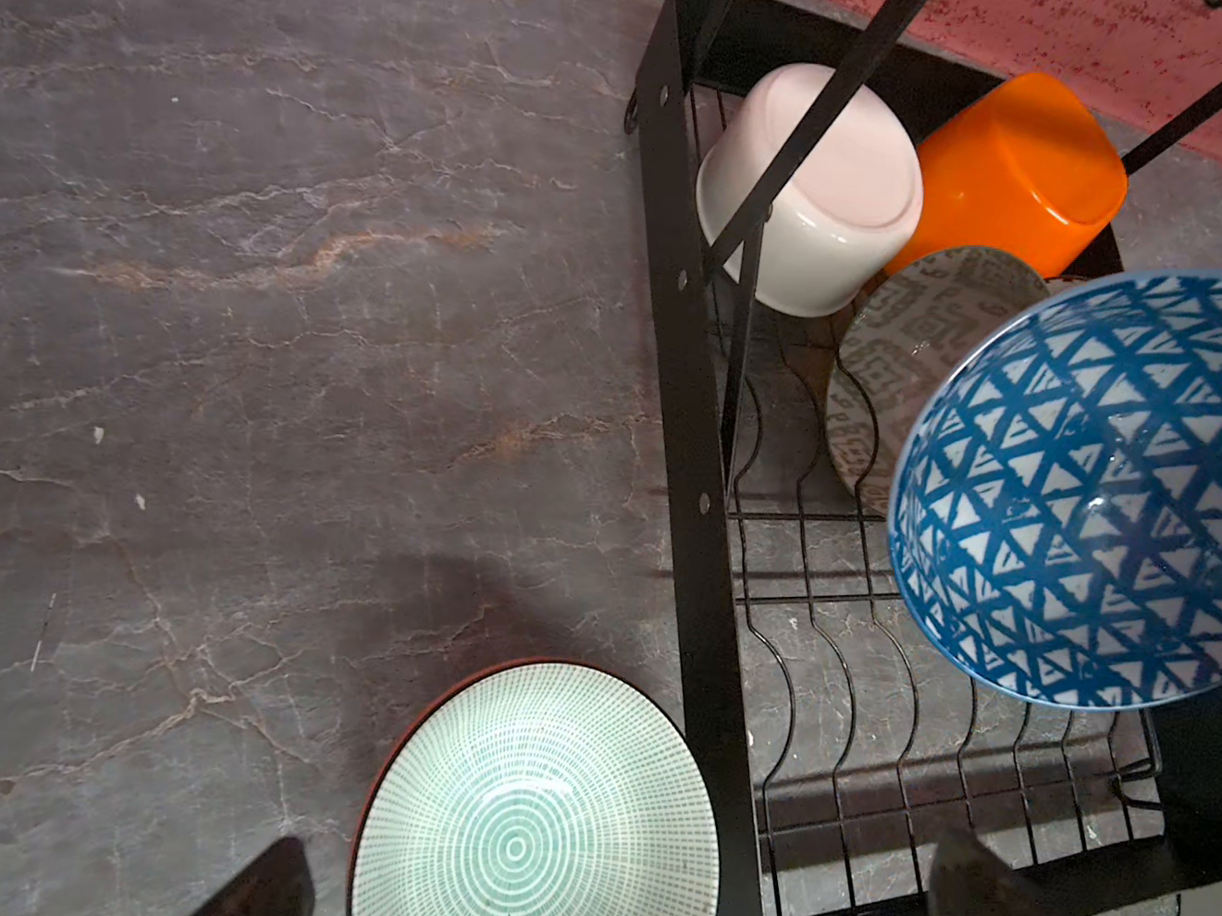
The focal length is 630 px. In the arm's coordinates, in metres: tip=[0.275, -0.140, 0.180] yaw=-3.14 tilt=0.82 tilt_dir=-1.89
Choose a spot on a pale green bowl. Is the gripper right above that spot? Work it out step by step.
Pale green bowl: at (538, 860)
Spot straight below the gripper: (486, 787)
Gap right in the picture ≈ 0.021 m
Gap up in the picture ≈ -0.024 m
Picture right, in the arm's axes = (cos(yaw), sin(yaw)) = (cos(-3.14), sin(-3.14)) = (-1.000, -0.002)
Picture up, in the arm's axes = (-sin(yaw), cos(yaw)) = (0.002, -1.000)
Move = gap right × picture right + gap up × picture up = 0.021 × (-1.000, -0.002) + (-0.024) × (0.002, -1.000) = (-0.021, 0.024) m
New position = tip + move = (0.275, -0.140) + (-0.021, 0.024) = (0.254, -0.116) m
Distance to move = √((-0.021)² + 0.024²) = 0.032 m
Lined up (within 0.02 m)? 0.032 ≥ 0.02, so no
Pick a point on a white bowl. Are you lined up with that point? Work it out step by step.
White bowl: at (846, 208)
Spot straight below the gripper: (486, 787)
Gap right in the picture ≈ 0.142 m
Gap up in the picture ≈ 0.230 m
Picture right, in the arm's axes = (cos(yaw), sin(yaw)) = (cos(-3.14), sin(-3.14)) = (-1.000, -0.002)
Picture up, in the arm's axes = (-sin(yaw), cos(yaw)) = (0.002, -1.000)
Move = gap right × picture right + gap up × picture up = 0.142 × (-1.000, -0.002) + 0.230 × (0.002, -1.000) = (-0.142, -0.230) m
New position = tip + move = (0.275, -0.140) + (-0.142, -0.230) = (0.133, -0.370) m
Distance to move = √((-0.142)² + (-0.230)²) = 0.270 m
Lined up (within 0.02 m)? 0.270 ≥ 0.02, so no
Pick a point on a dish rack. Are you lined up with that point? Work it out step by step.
Dish rack: at (859, 752)
Spot straight below the gripper: (486, 787)
Gap right in the picture ≈ 0.183 m
Gap up in the picture ≈ 0.006 m
Picture right, in the arm's axes = (cos(yaw), sin(yaw)) = (cos(-3.14), sin(-3.14)) = (-1.000, -0.002)
Picture up, in the arm's axes = (-sin(yaw), cos(yaw)) = (0.002, -1.000)
Move = gap right × picture right + gap up × picture up = 0.183 × (-1.000, -0.002) + 0.006 × (0.002, -1.000) = (-0.183, -0.006) m
New position = tip + move = (0.275, -0.140) + (-0.183, -0.006) = (0.092, -0.146) m
Distance to move = √((-0.183)² + (-0.006)²) = 0.183 m
Lined up (within 0.02 m)? 0.183 ≥ 0.02, so no
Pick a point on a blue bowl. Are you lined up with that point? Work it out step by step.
Blue bowl: at (1105, 571)
Spot straight below the gripper: (486, 787)
Gap right in the picture ≈ 0.185 m
Gap up in the picture ≈ 0.064 m
Picture right, in the arm's axes = (cos(yaw), sin(yaw)) = (cos(-3.14), sin(-3.14)) = (-1.000, -0.002)
Picture up, in the arm's axes = (-sin(yaw), cos(yaw)) = (0.002, -1.000)
Move = gap right × picture right + gap up × picture up = 0.185 × (-1.000, -0.002) + 0.064 × (0.002, -1.000) = (-0.185, -0.064) m
New position = tip + move = (0.275, -0.140) + (-0.185, -0.064) = (0.090, -0.204) m
Distance to move = √((-0.185)² + (-0.064)²) = 0.196 m
Lined up (within 0.02 m)? 0.196 ≥ 0.02, so no
